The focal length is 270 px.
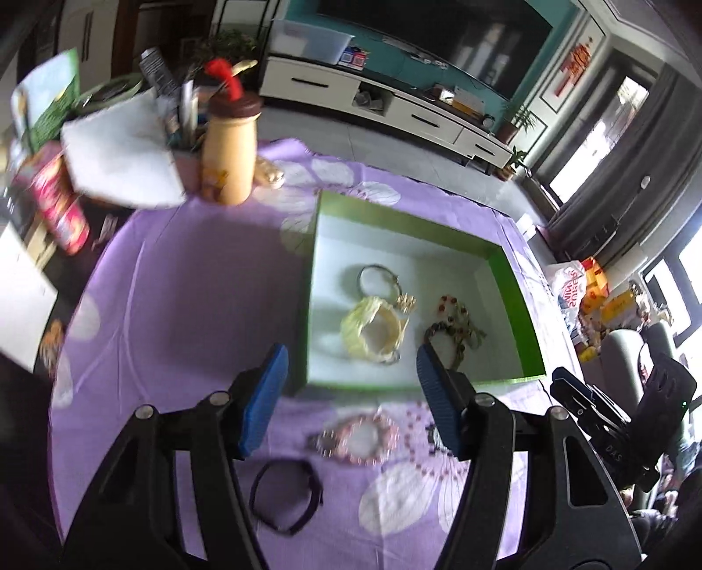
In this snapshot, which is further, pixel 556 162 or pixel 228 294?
pixel 556 162

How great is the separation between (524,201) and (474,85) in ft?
3.987

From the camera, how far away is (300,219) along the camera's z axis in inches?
13.57

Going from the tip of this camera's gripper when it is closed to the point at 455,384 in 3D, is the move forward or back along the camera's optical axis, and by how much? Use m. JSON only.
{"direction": "back", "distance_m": 0.044}

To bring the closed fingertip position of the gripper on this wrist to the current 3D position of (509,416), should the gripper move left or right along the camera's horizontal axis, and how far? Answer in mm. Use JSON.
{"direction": "right", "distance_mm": 49}

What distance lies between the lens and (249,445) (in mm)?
65

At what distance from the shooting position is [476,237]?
1.120 feet

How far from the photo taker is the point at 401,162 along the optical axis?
1567 millimetres

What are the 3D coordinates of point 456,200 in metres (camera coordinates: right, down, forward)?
(0.233, -0.172, 0.548)

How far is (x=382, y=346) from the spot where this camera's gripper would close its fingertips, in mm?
152

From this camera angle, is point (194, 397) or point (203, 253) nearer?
point (194, 397)

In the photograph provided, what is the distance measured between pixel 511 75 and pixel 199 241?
2.498 metres

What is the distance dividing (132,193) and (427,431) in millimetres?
394

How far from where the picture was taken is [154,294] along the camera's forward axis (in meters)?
0.217

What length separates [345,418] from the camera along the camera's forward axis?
0.222 metres

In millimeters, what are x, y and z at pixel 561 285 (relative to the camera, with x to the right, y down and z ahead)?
(932, 32, 929)

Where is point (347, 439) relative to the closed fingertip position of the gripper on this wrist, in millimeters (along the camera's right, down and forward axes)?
(-3, 110, 80)

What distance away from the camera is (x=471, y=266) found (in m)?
0.392

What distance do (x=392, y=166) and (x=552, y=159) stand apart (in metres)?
2.108

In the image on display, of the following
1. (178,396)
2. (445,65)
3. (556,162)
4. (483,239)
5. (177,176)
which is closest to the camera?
(178,396)

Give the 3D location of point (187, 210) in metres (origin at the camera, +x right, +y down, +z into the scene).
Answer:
(-0.206, -0.086, 0.288)

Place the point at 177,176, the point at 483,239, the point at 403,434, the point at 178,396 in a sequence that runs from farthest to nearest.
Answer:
the point at 483,239, the point at 177,176, the point at 403,434, the point at 178,396

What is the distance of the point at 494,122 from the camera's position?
1.819 meters

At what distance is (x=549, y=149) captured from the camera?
6.619 ft

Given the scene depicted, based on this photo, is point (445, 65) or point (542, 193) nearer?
point (445, 65)

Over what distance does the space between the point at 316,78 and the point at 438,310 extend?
5.354 ft

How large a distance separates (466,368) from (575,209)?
236.2 cm
